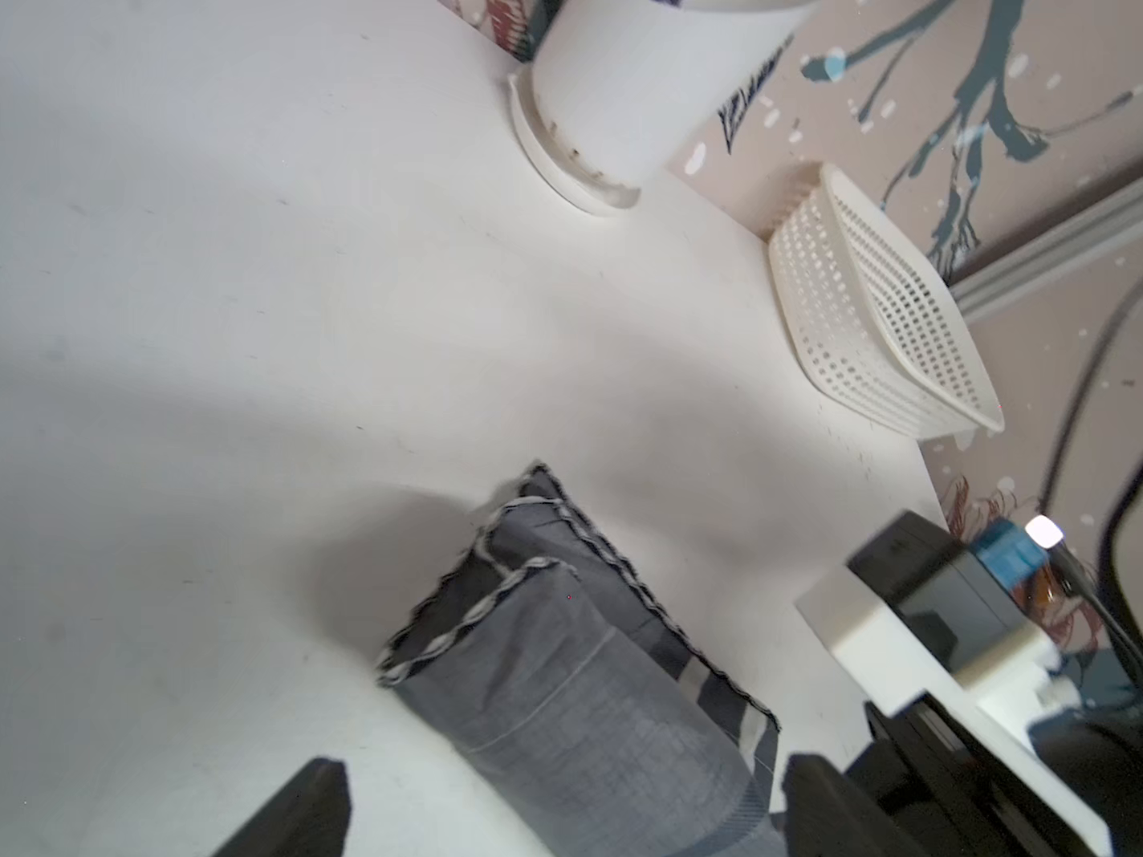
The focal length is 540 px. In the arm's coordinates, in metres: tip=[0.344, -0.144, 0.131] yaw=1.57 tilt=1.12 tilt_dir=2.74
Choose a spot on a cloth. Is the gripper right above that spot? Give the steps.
Cloth: at (543, 660)
Where the gripper would land: (343, 784)
Gap right in the picture ≈ 0.033 m
Gap up in the picture ≈ 0.031 m
Picture right, in the arm's axes = (cos(yaw), sin(yaw)) = (cos(1.57), sin(1.57)) = (0.001, 1.000)
Picture up, in the arm's axes = (-sin(yaw), cos(yaw)) = (-1.000, 0.001)
Move = gap right * picture right + gap up * picture up = 0.033 * (0.001, 1.000) + 0.031 * (-1.000, 0.001) = (-0.031, 0.033) m
New position = tip + move = (0.344, -0.144) + (-0.031, 0.033) = (0.313, -0.111) m
Distance to move = sqrt((-0.031)^2 + 0.033^2) = 0.045 m
Lined up (within 0.02 m)? 0.045 >= 0.02, so no
